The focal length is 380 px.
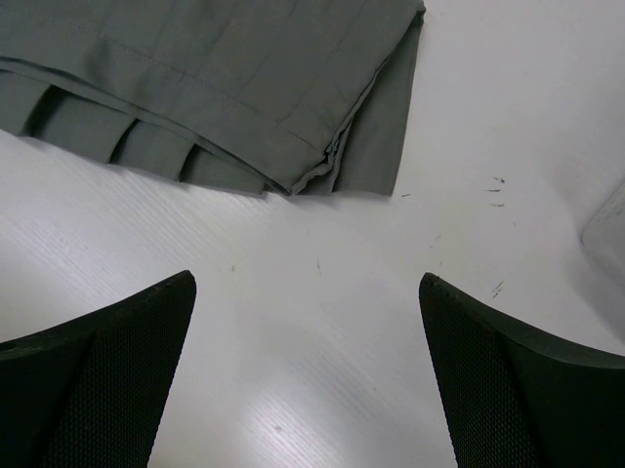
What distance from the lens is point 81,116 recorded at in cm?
30.6

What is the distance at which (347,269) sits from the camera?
0.331 meters

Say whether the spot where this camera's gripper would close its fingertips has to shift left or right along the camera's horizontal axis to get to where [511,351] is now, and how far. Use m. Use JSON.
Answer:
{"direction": "right", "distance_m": 0.044}

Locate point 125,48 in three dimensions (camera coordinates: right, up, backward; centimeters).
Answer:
(-15.3, 14.3, -29.6)

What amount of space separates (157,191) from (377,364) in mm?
238

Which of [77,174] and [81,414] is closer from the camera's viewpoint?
[81,414]

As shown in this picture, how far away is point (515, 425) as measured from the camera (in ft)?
0.244

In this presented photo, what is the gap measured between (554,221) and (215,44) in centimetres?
33.0

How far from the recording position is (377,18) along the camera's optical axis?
12.28 inches

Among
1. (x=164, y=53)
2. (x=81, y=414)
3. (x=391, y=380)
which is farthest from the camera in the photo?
(x=391, y=380)

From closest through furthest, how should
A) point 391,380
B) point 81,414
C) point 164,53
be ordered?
point 81,414 < point 164,53 < point 391,380

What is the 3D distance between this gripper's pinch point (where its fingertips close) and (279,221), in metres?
0.182

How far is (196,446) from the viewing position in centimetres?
31.9

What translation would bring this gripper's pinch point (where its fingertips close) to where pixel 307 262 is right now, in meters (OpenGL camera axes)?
(-0.006, -0.008, -0.179)

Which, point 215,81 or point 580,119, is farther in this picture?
point 580,119

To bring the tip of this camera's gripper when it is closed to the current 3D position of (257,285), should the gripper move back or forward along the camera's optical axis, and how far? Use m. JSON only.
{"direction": "forward", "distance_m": 0.176}

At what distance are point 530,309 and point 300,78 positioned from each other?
28.5cm

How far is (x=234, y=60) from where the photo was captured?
0.308m

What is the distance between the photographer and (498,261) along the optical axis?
0.340 metres

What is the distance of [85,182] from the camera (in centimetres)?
31.6

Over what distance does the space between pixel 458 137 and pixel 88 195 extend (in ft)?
1.052

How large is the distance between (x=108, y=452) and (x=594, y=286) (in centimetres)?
39.4

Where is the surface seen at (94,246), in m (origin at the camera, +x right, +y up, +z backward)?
(-0.189, -0.012, -0.316)

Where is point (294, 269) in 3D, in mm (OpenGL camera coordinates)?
(-23, -33, -327)

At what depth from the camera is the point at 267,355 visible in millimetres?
325

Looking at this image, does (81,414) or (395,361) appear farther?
(395,361)

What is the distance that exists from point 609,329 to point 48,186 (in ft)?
1.663
